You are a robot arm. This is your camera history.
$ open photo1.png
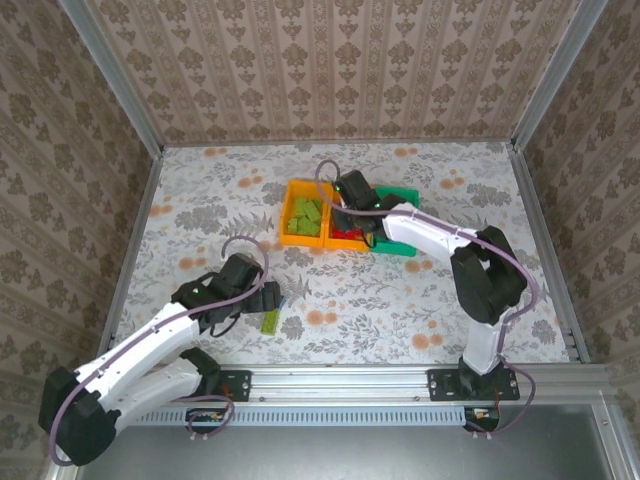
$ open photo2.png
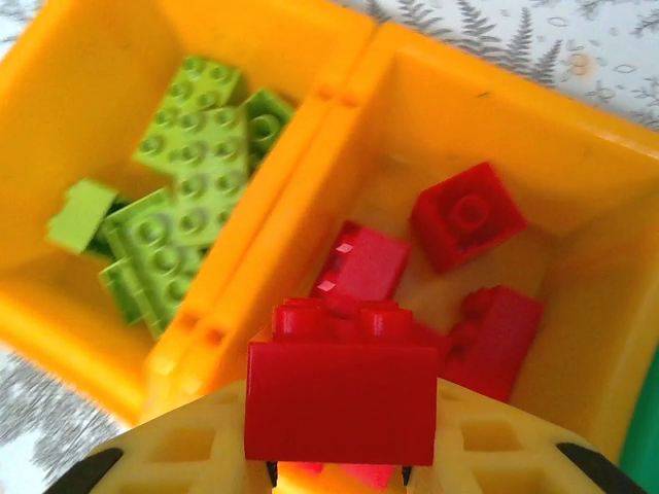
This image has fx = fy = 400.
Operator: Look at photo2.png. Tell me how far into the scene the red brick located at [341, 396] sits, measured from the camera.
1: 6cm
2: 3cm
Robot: 1
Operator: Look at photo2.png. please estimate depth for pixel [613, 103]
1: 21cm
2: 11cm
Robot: 1
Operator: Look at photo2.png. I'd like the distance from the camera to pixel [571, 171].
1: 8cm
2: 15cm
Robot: 2
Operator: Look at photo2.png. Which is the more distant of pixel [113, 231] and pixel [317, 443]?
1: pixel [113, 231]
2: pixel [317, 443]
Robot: 1
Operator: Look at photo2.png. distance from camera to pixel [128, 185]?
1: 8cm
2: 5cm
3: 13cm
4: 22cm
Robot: 4
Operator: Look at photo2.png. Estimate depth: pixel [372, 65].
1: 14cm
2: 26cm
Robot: 1
